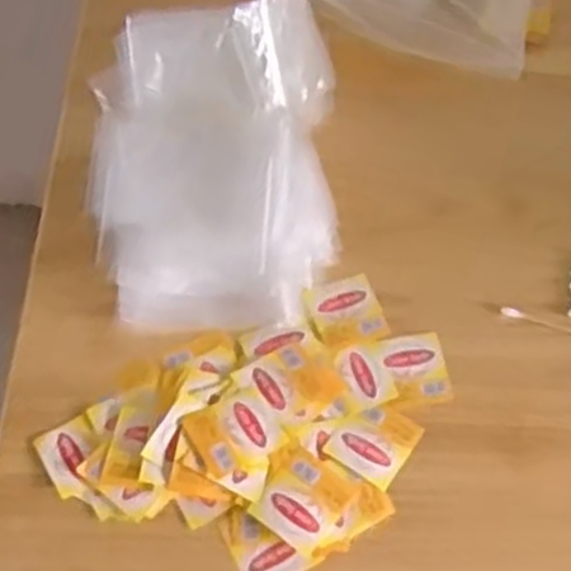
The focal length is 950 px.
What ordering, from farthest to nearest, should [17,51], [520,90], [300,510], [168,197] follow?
[17,51], [520,90], [168,197], [300,510]

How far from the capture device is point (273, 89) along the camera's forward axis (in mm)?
578

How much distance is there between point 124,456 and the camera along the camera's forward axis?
0.496 metres

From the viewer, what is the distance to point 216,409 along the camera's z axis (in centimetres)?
50.4

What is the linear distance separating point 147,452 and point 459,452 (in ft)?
0.529

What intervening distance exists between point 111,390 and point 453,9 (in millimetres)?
339

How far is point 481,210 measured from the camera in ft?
1.890

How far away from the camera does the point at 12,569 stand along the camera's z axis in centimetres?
46.9

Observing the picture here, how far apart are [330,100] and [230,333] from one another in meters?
0.170

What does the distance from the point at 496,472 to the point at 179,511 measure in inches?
6.42

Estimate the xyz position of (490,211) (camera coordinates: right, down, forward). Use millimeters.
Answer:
(127, -46, 575)

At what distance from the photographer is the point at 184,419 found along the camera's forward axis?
1.643ft

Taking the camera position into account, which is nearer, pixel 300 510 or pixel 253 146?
pixel 300 510

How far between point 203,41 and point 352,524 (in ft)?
1.006

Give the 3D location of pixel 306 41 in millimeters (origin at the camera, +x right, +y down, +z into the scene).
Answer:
(13, -149, 572)

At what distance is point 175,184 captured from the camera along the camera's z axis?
0.543 metres

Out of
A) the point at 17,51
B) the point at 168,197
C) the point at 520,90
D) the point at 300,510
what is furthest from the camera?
the point at 17,51

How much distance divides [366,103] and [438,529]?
0.902 ft

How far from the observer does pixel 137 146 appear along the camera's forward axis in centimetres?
54.6

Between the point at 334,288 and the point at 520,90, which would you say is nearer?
the point at 334,288

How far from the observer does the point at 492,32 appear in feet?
2.049

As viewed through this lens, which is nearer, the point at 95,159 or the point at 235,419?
the point at 235,419

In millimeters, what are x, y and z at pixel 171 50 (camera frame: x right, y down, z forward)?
(-69, -145, 587)
